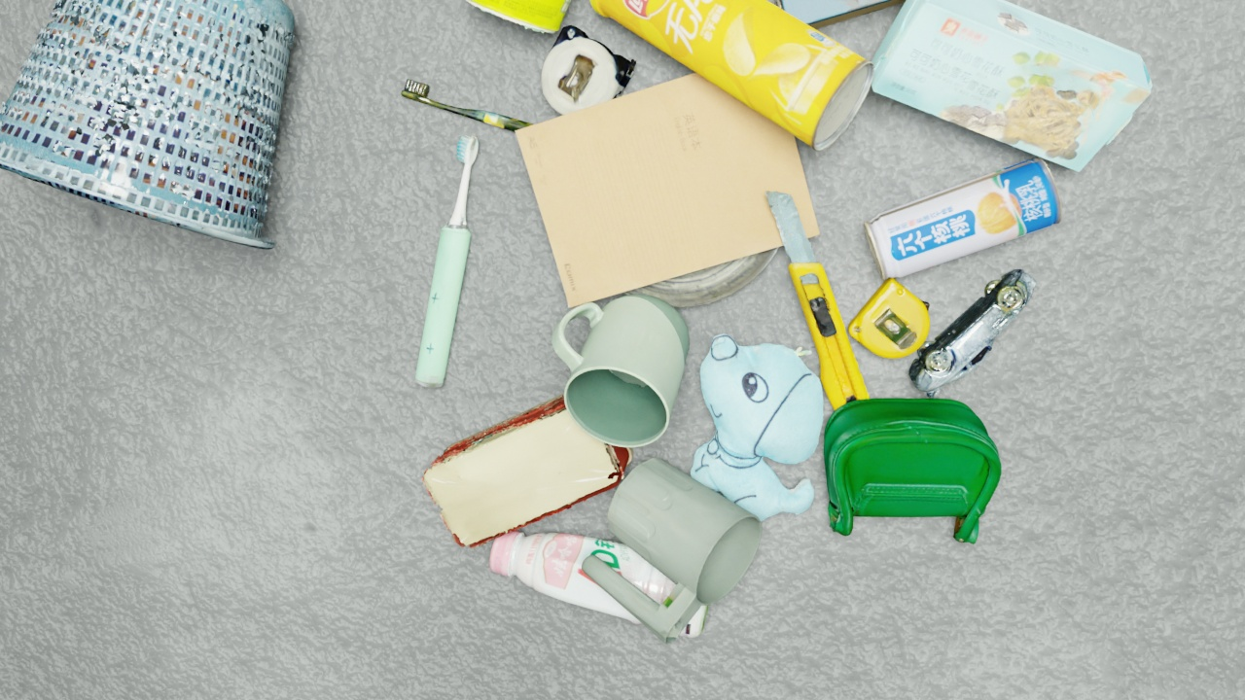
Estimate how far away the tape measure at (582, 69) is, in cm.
72.1
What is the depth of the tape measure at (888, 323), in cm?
72.1
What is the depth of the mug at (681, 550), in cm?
73.5
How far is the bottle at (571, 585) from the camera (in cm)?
79.3
